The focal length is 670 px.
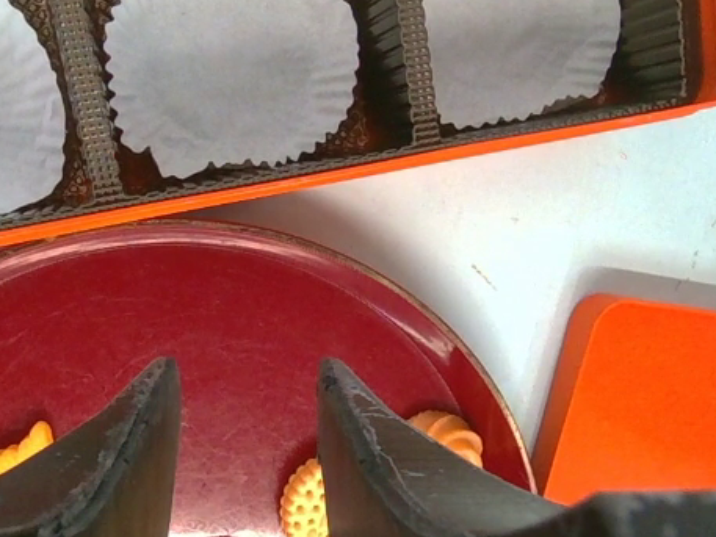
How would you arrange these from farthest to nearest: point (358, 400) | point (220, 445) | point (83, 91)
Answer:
point (220, 445)
point (83, 91)
point (358, 400)

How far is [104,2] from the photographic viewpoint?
220 mm

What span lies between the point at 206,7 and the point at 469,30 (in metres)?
0.102

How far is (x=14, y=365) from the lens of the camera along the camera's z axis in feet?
0.752

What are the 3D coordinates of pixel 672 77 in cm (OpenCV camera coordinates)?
(11.1, -6.8, 26.3)

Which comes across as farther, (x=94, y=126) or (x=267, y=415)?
(x=267, y=415)

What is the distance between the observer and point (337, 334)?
26.9 centimetres

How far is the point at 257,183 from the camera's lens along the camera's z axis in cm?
20.3

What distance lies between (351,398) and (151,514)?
3.8 cm

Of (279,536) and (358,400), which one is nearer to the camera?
(358,400)

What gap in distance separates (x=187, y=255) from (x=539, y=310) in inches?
6.01

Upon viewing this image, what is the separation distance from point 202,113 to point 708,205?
22.6 cm

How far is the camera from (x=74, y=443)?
0.090 metres

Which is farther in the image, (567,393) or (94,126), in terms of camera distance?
(567,393)

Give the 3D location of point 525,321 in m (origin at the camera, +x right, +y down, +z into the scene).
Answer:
(0.070, 0.023, 0.300)

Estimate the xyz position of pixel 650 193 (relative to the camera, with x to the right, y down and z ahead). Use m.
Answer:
(0.124, -0.032, 0.312)

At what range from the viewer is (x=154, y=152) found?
219mm

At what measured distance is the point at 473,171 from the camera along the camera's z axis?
28.4 centimetres

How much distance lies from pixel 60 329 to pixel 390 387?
0.133 metres

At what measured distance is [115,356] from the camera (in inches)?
9.50

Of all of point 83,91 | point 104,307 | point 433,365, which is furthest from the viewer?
point 433,365

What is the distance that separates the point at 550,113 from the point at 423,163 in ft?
0.257

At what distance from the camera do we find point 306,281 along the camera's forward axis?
262mm
